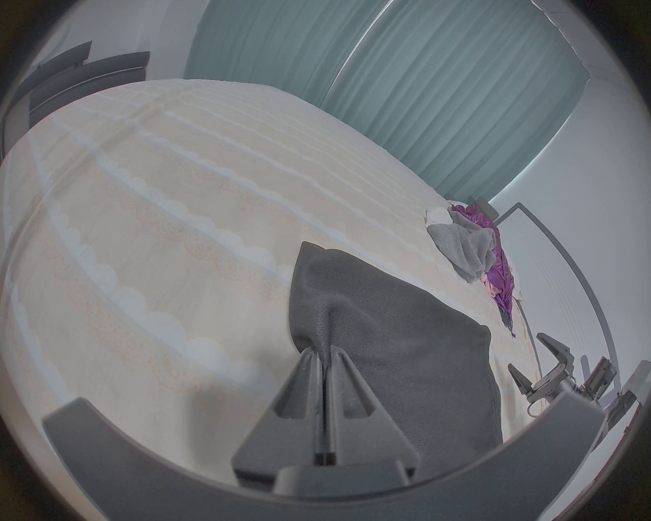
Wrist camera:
### Estimate the camera's range to the spot at <425, 263>.
Approx. 273 mm.

### Range to the spot at <392, 262>?
Approx. 220 mm.

### Give me the range from the camera to the spot at <223, 336>.
Approx. 89 mm.

### From the camera's point of view, is the spot at <342, 134> or the spot at <243, 192> farther away?
The spot at <342, 134>.

### The spot at <312, 280> or the spot at <466, 178>: which one is nearer the camera?
The spot at <312, 280>.

### Estimate the real-world distance between the spot at <392, 262> and the spot at <425, 263>.
Approx. 98 mm.

